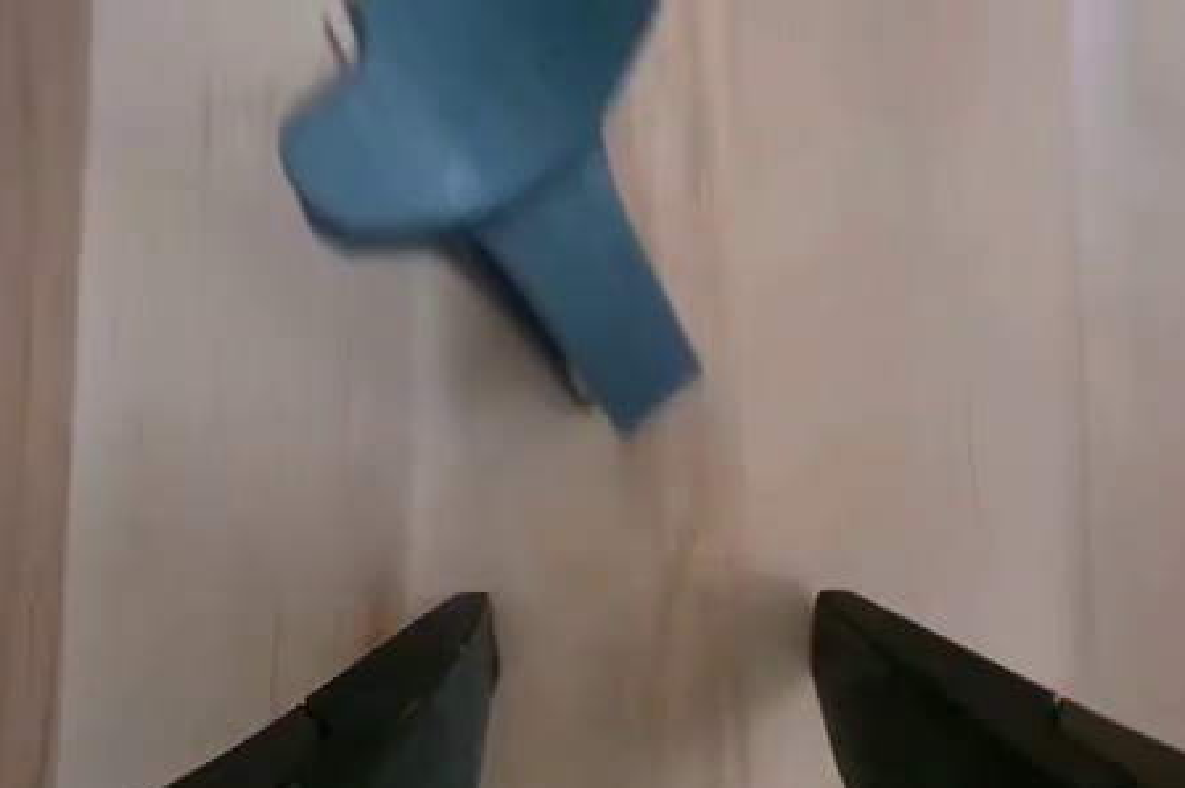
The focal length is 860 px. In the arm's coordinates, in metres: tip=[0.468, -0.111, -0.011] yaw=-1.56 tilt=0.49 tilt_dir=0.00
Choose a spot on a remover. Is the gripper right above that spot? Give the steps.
Remover: at (511, 159)
Where the gripper would land: (669, 624)
Gap right in the image ≈ -0.019 m
Gap up in the image ≈ 0.054 m
Image right, in the arm's axes = (cos(yaw), sin(yaw)) = (cos(-1.56), sin(-1.56)) = (0.011, -1.000)
Image up, in the arm's axes = (-sin(yaw), cos(yaw)) = (1.000, 0.011)
Move = gap right × image right + gap up × image up = -0.019 × (0.011, -1.000) + 0.054 × (1.000, 0.011) = (0.054, 0.020) m
Target = tip + move = (0.468, -0.111) + (0.054, 0.020) = (0.522, -0.091) m
Length of the move = √(0.054² + 0.020²) = 0.058 m
Lined up (within 0.02 m)? 0.058 ≥ 0.02, so no
